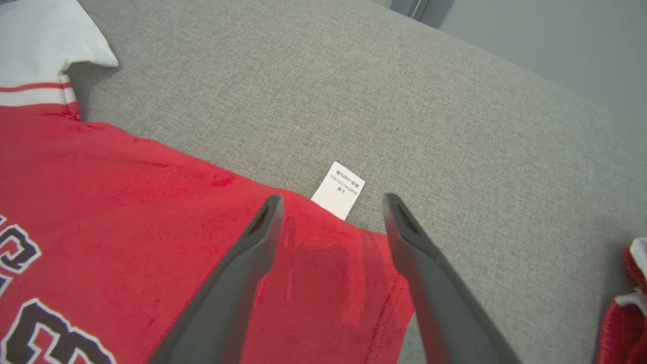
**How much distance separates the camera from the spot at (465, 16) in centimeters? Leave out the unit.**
47.2

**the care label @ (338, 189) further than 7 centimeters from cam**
Yes.

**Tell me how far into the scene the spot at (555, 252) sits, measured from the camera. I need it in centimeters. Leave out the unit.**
17.9

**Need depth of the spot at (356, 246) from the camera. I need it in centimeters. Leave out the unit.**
15.8

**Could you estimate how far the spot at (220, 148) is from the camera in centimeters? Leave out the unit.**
17.5

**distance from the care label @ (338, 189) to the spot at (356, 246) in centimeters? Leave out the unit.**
3.8

